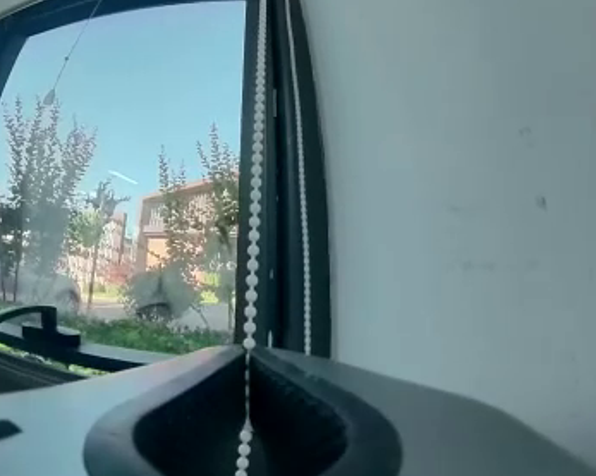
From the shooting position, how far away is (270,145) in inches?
11.09

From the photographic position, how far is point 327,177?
0.24 metres

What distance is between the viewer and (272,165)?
0.28 m

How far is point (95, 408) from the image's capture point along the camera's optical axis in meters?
0.05

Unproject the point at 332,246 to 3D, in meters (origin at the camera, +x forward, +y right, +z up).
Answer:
(0.224, 0.029, -0.007)

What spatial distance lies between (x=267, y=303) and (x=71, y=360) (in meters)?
0.34

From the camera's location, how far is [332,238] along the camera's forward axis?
22.5cm

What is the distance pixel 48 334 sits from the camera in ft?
0.94

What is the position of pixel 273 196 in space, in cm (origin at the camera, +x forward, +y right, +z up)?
(27.2, -2.5, 4.4)

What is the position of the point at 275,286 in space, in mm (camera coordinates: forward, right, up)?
(256, -21, -48)

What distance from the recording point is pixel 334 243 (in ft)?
0.73

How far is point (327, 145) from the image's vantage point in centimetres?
23.6

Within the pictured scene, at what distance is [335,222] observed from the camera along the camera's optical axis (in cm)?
22.2
